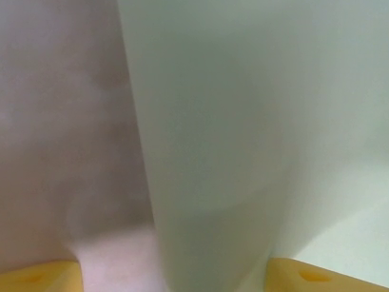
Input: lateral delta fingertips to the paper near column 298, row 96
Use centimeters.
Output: That's 2.8cm to the right.
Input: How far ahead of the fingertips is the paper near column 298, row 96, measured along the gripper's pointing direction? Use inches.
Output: Close to 0.4in.
